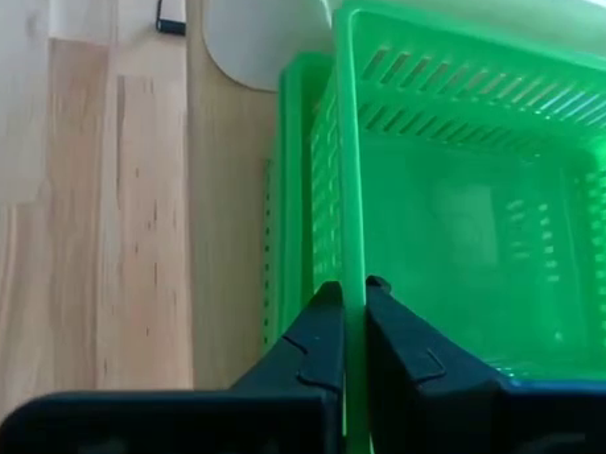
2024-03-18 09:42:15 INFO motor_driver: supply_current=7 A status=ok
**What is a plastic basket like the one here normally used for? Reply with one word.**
Storage

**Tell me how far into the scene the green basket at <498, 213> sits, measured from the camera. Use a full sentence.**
As far as I can tell, the green basket at <498, 213> is 20 cm from the camera.

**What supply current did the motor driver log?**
The motor driver logged a supply current of 7 A.

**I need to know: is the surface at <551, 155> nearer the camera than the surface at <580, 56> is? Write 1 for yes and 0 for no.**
0

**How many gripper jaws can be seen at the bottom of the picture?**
Two dark gripper jaws can be seen.

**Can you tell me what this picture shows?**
A black gripper has its jaws on either side of the rim of a green plastic basket, with another green piece beside it and a light wooden surface to the left.

